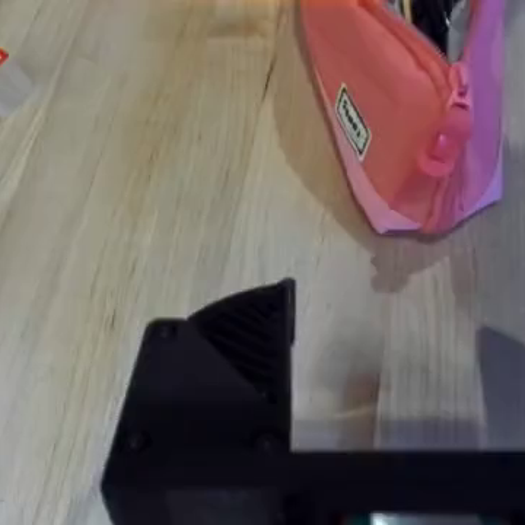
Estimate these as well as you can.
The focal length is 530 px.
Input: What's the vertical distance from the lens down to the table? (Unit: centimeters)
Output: The camera is at 27.3 cm.
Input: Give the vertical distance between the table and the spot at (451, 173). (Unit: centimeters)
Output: It's 5.6 cm up.
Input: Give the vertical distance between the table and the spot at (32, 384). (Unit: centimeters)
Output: Its height is 0.0 cm.
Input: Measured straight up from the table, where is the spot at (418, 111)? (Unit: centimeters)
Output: It's 7.5 cm up.
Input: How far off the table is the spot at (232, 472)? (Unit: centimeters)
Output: It's 18.1 cm up.
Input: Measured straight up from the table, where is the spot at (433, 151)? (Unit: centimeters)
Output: Its height is 6.9 cm.
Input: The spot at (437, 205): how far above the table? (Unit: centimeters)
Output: Its height is 3.9 cm.
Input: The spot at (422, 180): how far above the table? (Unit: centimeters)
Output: It's 5.0 cm up.
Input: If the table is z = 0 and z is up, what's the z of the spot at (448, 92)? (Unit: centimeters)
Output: Its height is 8.7 cm.
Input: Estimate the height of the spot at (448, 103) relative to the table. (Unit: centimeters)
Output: Its height is 8.5 cm.
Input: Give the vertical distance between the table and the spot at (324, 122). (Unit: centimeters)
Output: Its height is 0.0 cm.
